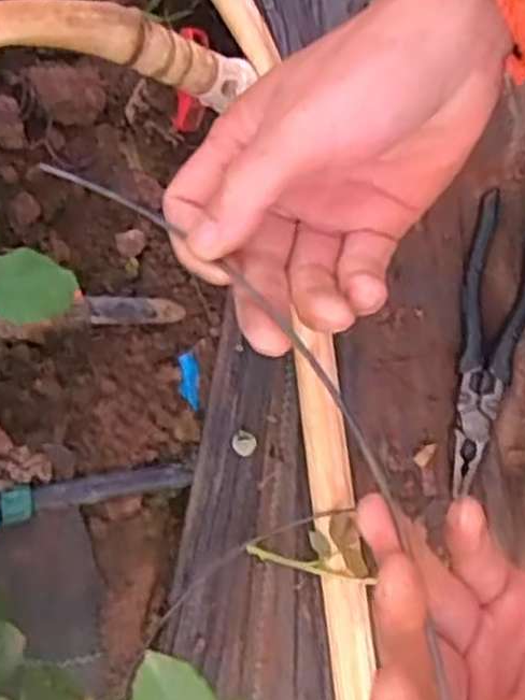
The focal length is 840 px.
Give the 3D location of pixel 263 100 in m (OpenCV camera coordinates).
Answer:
(0.000, -0.085, 0.277)

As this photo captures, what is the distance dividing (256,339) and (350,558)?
34.9 centimetres

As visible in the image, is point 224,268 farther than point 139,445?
No

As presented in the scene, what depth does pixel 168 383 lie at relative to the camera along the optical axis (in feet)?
1.90

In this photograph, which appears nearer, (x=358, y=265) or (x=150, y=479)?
(x=358, y=265)

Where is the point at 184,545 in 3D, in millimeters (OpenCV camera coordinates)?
(-55, 133, 601)

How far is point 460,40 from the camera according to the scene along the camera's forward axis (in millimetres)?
264

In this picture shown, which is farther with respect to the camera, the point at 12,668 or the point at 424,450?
the point at 424,450

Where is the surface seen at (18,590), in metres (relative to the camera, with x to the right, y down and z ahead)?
(-0.158, 0.154, 0.565)

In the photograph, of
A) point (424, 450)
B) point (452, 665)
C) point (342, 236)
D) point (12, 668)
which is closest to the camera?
point (452, 665)

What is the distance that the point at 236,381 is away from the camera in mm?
604

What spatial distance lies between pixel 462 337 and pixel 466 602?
366 mm

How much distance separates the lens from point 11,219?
55.9 cm

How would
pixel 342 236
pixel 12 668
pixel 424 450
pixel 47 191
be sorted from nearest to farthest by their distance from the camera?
pixel 342 236 < pixel 12 668 < pixel 47 191 < pixel 424 450

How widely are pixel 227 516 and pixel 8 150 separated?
0.30m

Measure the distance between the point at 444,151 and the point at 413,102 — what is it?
3.3cm

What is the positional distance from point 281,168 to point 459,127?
69 mm

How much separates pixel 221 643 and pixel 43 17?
1.450ft

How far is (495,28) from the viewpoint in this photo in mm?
273

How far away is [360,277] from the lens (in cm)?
27.8

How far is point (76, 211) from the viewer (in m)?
0.57

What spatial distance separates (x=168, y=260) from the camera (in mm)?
590

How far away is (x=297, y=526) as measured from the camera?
23.59 inches
